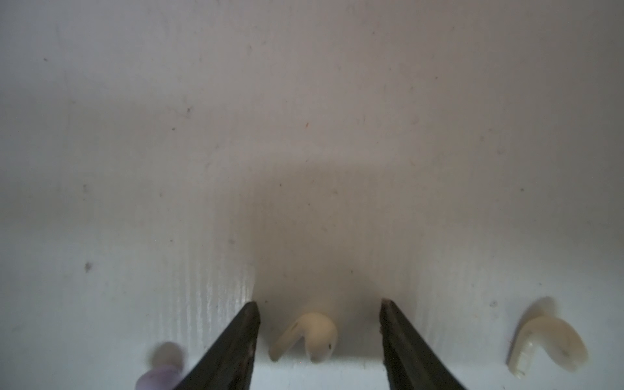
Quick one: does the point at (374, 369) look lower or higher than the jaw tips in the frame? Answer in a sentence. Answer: In the frame, the point at (374, 369) appears lower than the jaw tips.
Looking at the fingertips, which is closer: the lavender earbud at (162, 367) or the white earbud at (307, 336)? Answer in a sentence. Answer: It's the white earbud that's closer.
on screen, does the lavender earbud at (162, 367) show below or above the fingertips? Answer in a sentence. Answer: The lavender earbud at (162, 367) appears below the fingertips in the photo.
